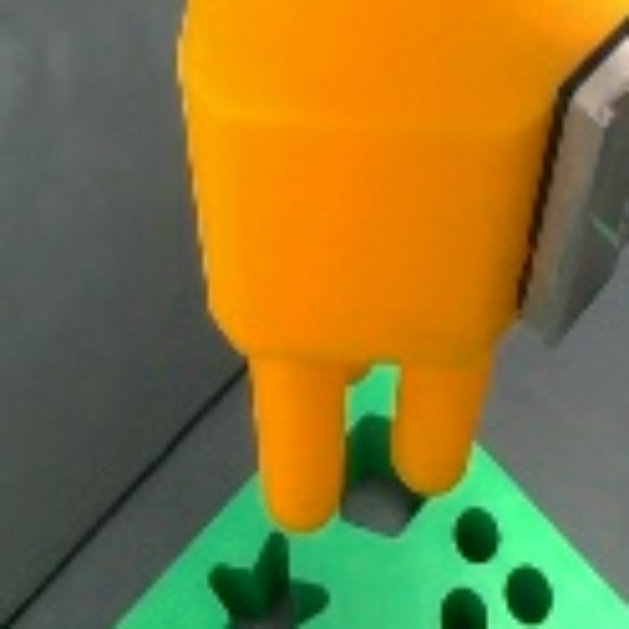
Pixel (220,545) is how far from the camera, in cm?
38.3
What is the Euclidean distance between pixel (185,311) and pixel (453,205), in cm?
36.4
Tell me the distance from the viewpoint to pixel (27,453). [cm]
42.1
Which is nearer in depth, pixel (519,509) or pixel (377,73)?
pixel (377,73)
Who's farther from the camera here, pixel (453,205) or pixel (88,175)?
pixel (88,175)
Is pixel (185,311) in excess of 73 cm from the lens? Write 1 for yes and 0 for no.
0
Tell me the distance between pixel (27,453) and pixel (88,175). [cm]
11.4
